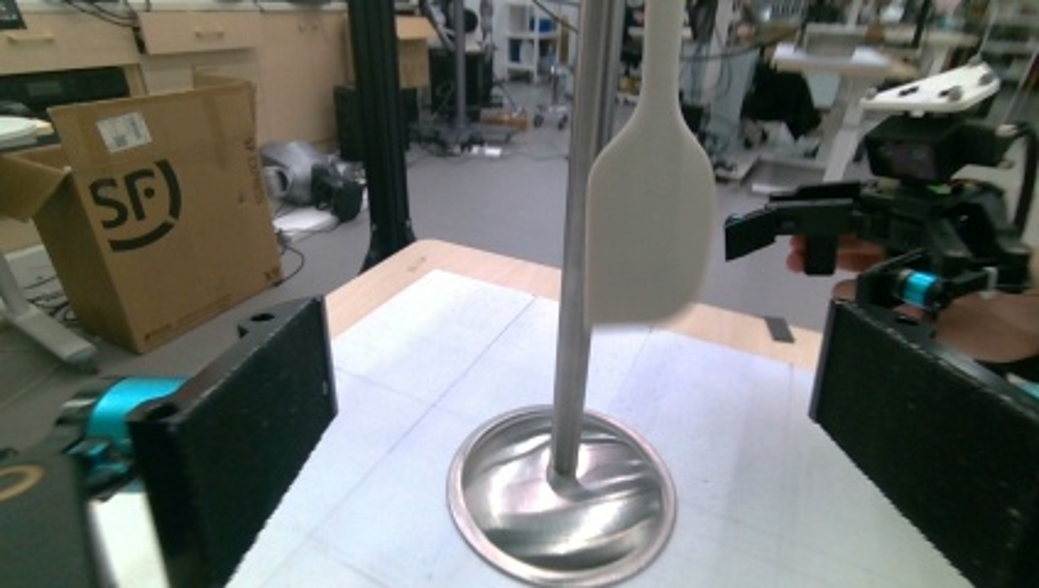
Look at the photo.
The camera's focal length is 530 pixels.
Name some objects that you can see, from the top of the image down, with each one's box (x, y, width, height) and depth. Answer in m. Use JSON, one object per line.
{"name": "metal stand", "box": [448, 0, 228, 586], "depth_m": 0.339}
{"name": "metal stand", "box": [419, 0, 96, 152], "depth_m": 3.519}
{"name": "metal stand", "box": [348, 2, 66, 270], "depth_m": 1.199}
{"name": "cardboard box", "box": [346, 17, 90, 71], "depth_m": 3.314}
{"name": "cardboard box", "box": [0, 83, 282, 270], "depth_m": 1.422}
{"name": "cardboard box", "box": [480, 110, 49, 22], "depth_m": 4.086}
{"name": "metal stand", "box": [0, 252, 98, 118], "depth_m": 1.409}

